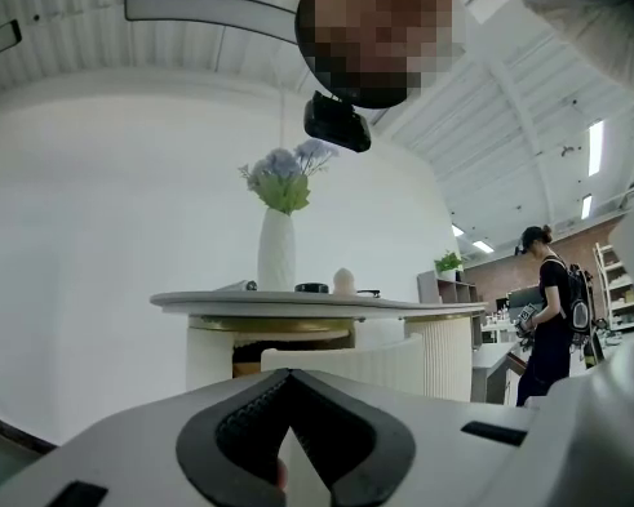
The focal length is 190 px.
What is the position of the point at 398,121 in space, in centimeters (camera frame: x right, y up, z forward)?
(79.4, 125.7, 165.6)

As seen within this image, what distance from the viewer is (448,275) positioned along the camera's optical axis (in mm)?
1478

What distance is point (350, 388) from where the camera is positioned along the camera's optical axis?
7.5 centimetres

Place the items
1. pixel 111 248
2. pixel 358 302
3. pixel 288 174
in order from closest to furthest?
pixel 358 302 < pixel 288 174 < pixel 111 248

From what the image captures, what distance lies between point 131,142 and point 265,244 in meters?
1.075

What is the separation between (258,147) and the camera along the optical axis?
1044 millimetres

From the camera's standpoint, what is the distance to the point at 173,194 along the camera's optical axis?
2.383 feet

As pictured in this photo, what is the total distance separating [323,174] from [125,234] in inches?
43.68

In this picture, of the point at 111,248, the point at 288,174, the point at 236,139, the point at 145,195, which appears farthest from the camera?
the point at 236,139

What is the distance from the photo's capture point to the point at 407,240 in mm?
1431

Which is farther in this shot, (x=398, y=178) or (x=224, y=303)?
(x=398, y=178)

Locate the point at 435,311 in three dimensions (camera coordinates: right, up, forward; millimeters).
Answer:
(332, -154, 491)

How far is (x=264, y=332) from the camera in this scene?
26.7 centimetres

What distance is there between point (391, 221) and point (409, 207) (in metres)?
0.380

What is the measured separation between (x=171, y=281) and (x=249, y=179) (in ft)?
1.815

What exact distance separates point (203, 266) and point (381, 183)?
140.7 cm

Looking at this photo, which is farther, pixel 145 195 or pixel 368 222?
pixel 368 222

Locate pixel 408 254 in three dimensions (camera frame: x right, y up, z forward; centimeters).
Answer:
(66.9, -0.2, 138.1)

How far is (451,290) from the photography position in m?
1.368

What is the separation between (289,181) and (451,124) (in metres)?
2.544

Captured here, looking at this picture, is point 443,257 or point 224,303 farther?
point 443,257

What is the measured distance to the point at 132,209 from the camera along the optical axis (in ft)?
2.016

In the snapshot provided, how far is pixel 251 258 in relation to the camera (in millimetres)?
810
